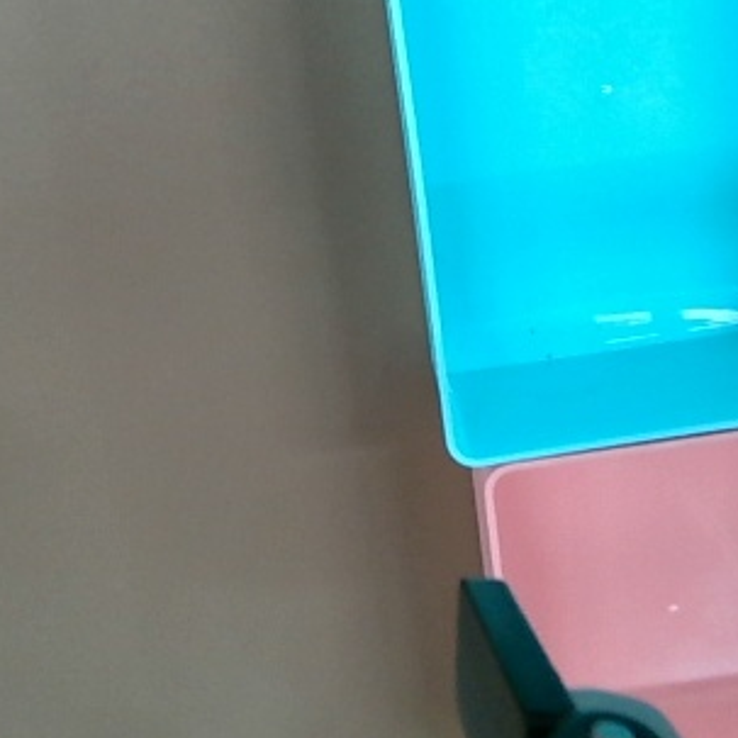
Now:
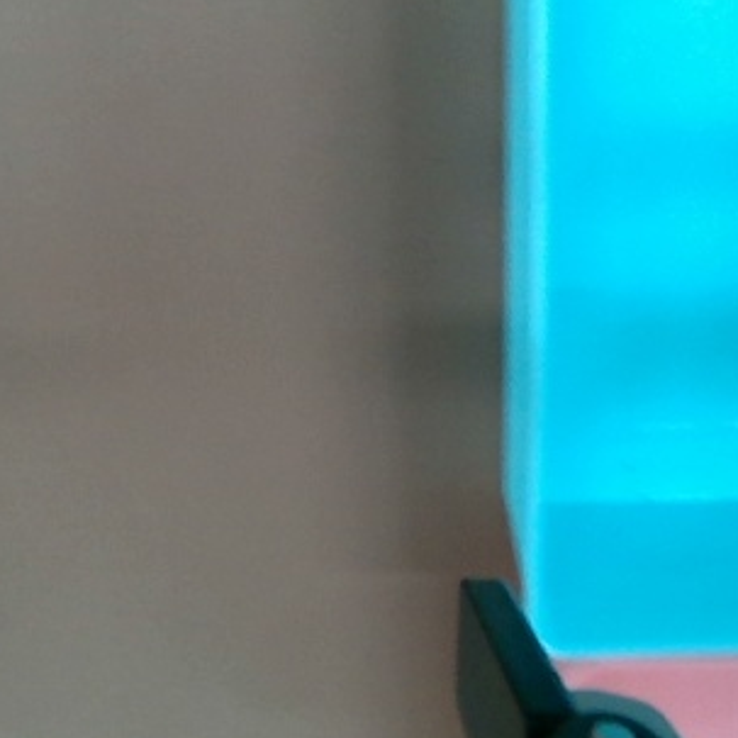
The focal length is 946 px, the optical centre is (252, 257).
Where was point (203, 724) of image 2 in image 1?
[204, 610]
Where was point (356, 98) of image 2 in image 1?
[267, 44]
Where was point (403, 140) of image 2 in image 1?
[309, 74]
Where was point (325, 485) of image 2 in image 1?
[282, 378]
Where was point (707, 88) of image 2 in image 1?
[550, 5]
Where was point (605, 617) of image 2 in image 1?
[513, 434]
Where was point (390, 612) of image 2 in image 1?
[352, 486]
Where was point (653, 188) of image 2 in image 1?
[519, 92]
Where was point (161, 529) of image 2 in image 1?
[148, 434]
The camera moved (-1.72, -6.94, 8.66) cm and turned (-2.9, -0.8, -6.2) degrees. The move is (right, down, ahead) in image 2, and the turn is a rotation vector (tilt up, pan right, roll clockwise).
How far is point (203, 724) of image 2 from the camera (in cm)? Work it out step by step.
Same point in image 1: (204, 610)
Lens distortion: small
With the camera's turn undone = (204, 610) rotated by (2.9, 0.8, 6.2) degrees = (183, 550)
Parallax in y = 550 - 724 = -174 px
Pixels from centre = 550 - 257 = 293 px
Depth = (focal length × move down - pixels from centre × move ahead) / parallax = (946 × (-6.94) - 293 × 8.66) / (-174) = (-6565.24 - 2537.38) / (-174) = -9102.62 / (-174) = 52.3 cm
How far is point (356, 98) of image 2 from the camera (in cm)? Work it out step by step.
Same point in image 1: (267, 44)
Lens distortion: small
With the camera's turn undone = (267, 44) rotated by (2.9, 0.8, 6.2) degrees = (306, -3)
Parallax in y = -3 - 98 = -101 px
Pixels from centre = -3 - 257 = -260 px
Depth = (focal length × move down - pixels from centre × move ahead) / parallax = (946 × (-6.94) - (-260) × 8.66) / (-101) = (-6565.24 - (-2251.6)) / (-101) = -4313.64 / (-101) = 42.7 cm
